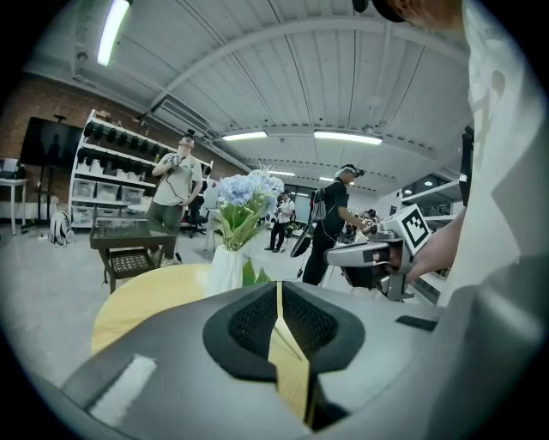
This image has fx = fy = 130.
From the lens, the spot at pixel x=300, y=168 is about 448.2 cm away.
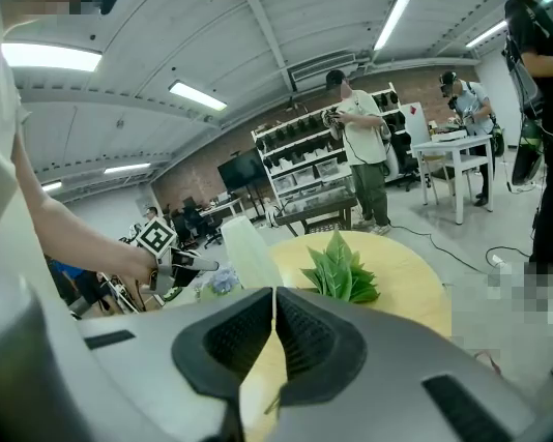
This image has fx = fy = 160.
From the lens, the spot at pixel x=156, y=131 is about 266.8 cm away.
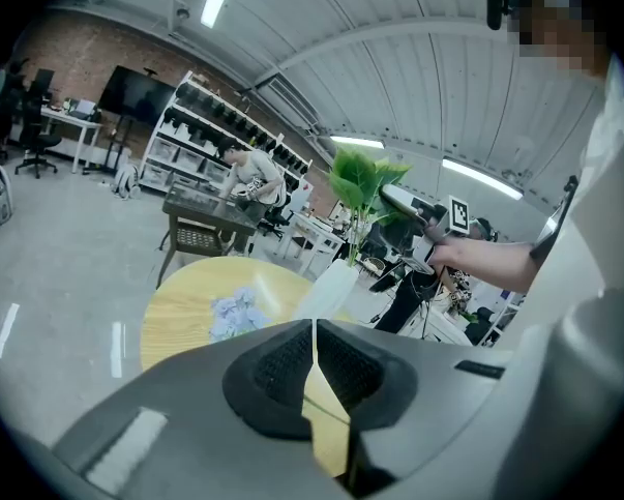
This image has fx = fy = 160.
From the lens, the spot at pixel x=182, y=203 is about 74.8 cm away.
